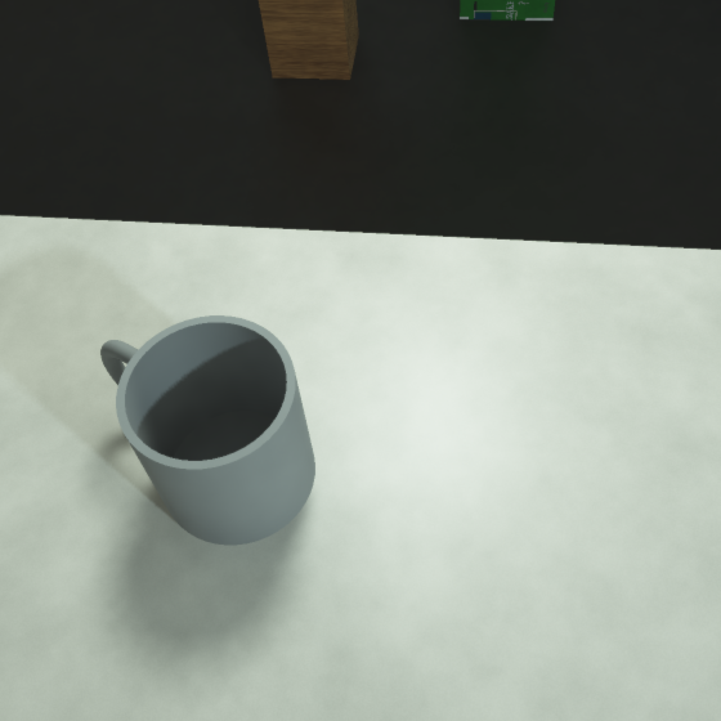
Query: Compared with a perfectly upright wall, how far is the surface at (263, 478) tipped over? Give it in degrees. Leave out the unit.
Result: 0
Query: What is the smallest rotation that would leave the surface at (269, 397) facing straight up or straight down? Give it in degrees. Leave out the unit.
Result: 90
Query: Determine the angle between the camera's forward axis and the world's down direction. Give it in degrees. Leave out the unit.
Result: 34
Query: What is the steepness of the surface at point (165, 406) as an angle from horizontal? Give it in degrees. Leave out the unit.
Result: 90
